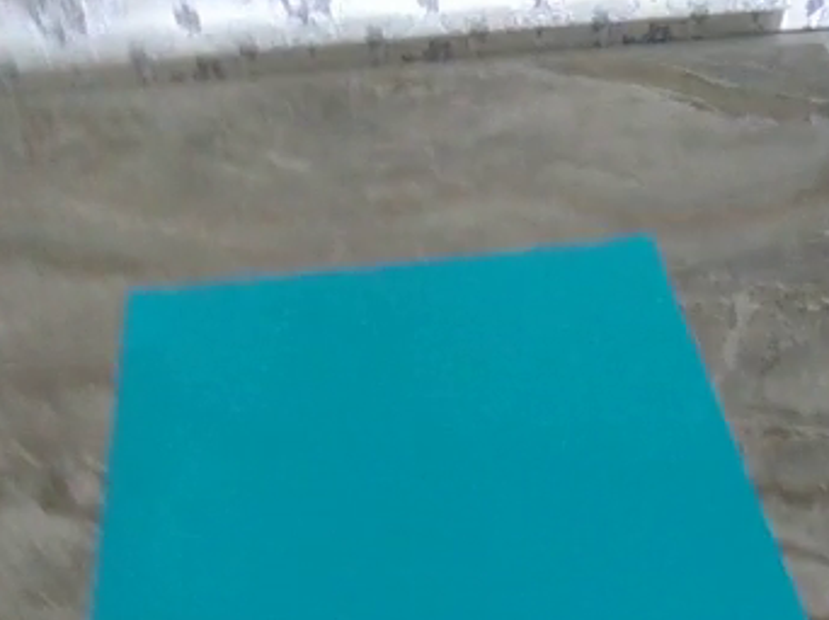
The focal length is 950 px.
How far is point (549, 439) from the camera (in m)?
0.301
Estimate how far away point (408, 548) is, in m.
0.275
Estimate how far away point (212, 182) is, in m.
0.389
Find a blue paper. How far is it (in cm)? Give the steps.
Position in the image: (439, 565)
Opposite edges: (98, 591), (752, 491)
Span in the image = sqrt((752 - 98)**2 + (591 - 491)**2) = 662 px
True span ~ 19.4 cm
Distance from the camera = focal length * true span / span in the image = 950 * 19.4 / 662 = 27.8 cm
